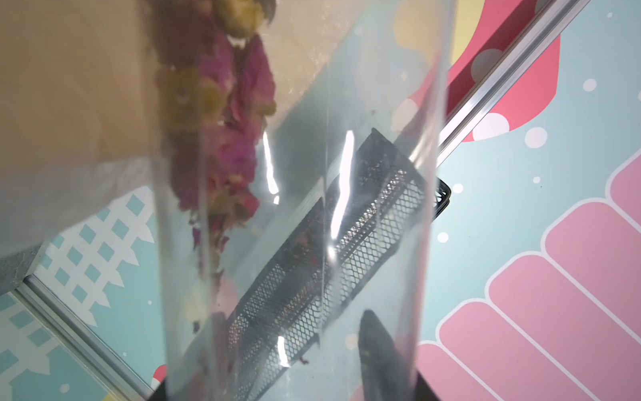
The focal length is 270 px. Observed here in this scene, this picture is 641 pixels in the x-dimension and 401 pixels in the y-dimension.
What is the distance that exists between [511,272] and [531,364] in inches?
6.13

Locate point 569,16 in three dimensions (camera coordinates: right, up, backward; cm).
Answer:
(29.0, 20.2, -32.9)

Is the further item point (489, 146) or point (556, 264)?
point (556, 264)

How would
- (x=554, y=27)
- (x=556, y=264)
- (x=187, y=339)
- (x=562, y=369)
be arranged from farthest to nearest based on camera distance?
(x=562, y=369)
(x=556, y=264)
(x=554, y=27)
(x=187, y=339)

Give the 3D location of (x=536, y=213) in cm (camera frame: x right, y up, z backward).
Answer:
(31.4, -1.5, -43.0)

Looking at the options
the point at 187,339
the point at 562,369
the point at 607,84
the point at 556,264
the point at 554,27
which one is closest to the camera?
the point at 187,339

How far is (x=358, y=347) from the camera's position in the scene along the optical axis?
0.068 metres

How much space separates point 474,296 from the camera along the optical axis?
47.2 centimetres

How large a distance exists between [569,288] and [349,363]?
21.35 inches

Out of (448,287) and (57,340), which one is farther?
(57,340)

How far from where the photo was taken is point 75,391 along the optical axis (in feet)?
1.626

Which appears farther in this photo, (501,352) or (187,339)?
(501,352)

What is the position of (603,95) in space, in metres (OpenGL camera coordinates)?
(0.372, 0.132, -0.384)

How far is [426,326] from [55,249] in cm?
73.6

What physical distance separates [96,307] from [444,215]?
2.287ft

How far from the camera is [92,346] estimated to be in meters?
0.544

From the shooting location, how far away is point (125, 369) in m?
0.561

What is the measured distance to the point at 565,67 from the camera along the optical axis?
378mm

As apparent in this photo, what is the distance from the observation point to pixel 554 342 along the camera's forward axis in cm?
48.0

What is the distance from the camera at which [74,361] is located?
52.2 centimetres

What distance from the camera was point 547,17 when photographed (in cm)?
33.2

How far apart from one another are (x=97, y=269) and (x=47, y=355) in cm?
17.0

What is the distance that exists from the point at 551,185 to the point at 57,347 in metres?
0.916
